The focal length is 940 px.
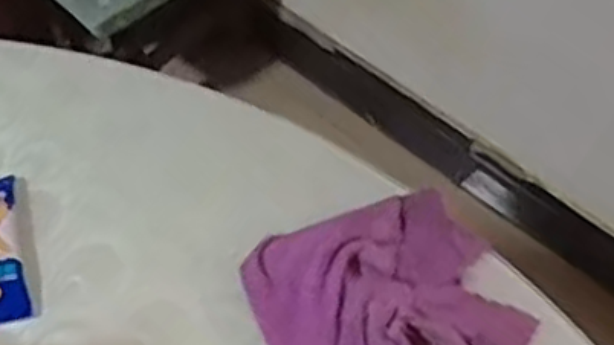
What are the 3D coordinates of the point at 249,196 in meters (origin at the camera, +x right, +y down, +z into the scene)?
(-0.042, 0.017, 0.685)

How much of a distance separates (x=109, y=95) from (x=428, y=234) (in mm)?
280

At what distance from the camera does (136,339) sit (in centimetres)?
62.9

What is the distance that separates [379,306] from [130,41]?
1034 millimetres

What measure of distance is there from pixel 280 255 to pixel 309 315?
49 millimetres

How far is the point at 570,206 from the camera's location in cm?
145.5

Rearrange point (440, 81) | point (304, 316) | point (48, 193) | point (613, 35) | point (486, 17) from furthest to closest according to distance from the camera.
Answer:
point (440, 81)
point (486, 17)
point (613, 35)
point (48, 193)
point (304, 316)

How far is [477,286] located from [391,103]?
3.240 feet

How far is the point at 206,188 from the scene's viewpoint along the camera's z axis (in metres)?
0.687

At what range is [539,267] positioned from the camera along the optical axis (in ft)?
5.117

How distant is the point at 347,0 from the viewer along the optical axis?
5.132 ft

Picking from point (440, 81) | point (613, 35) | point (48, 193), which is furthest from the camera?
point (440, 81)

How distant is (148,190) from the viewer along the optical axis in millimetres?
692

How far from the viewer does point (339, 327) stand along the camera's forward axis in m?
0.627

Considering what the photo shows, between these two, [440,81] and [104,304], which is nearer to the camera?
[104,304]

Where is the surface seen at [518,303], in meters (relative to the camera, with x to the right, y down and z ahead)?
(0.146, 0.091, 0.652)

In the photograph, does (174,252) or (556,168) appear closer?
(174,252)

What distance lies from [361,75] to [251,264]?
40.68 inches

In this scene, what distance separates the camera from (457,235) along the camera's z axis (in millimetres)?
676

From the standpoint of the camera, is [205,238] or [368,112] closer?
[205,238]

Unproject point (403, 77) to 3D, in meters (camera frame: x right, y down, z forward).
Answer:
(0.160, -0.157, 1.570)

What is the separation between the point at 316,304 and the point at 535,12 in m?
0.773

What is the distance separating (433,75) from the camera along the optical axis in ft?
4.969
